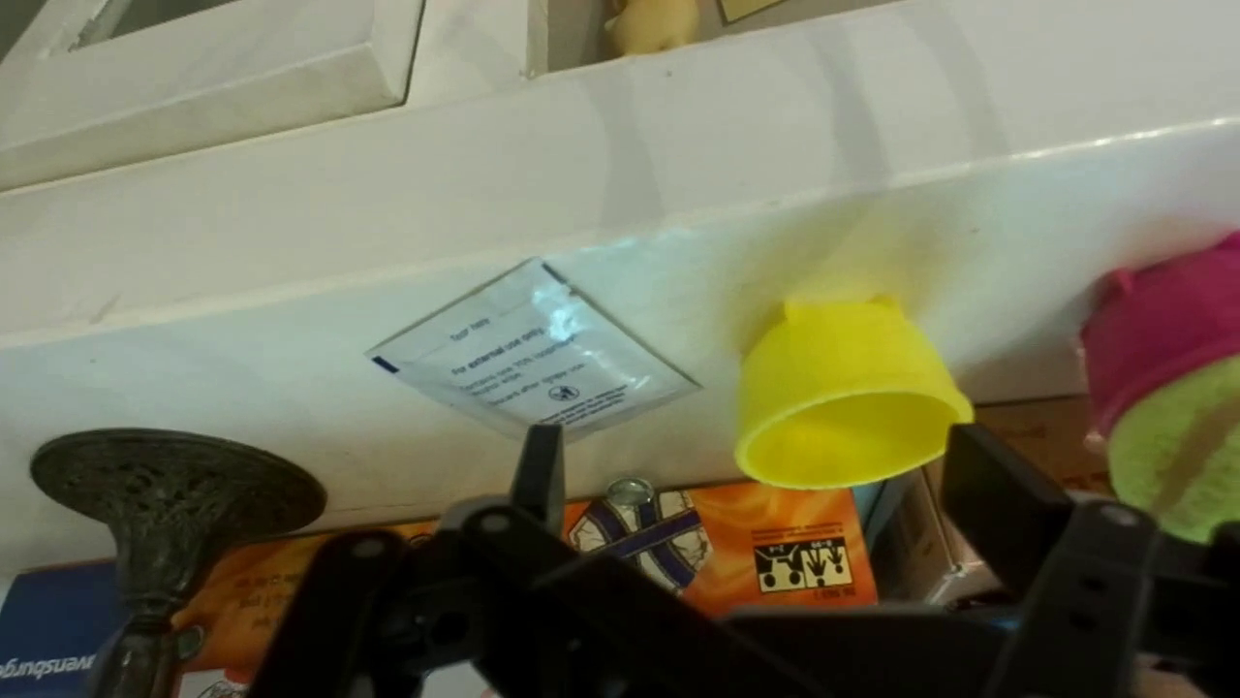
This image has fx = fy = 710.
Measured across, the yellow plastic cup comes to 2.1 inches.
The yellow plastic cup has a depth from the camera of 8.0 inches.
